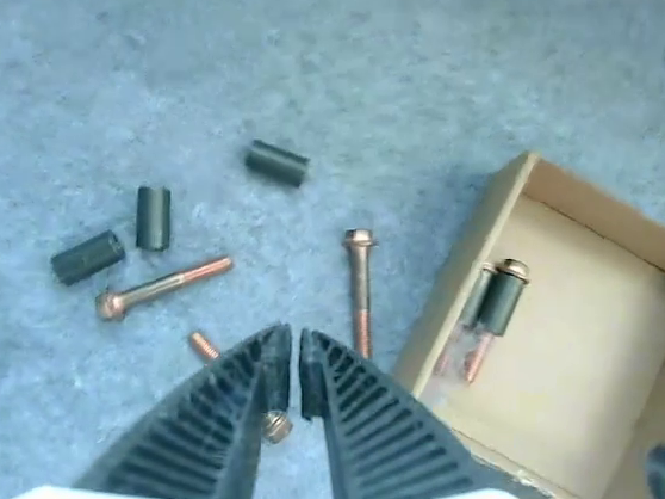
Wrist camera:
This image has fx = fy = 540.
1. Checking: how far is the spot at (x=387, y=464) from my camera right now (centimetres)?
8.7 cm
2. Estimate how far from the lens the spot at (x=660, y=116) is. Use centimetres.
35.4 cm
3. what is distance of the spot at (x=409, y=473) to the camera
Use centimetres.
8.5 cm
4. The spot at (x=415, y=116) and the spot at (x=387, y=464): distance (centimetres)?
27.6 cm
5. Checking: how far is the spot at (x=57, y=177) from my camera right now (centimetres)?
30.2 cm
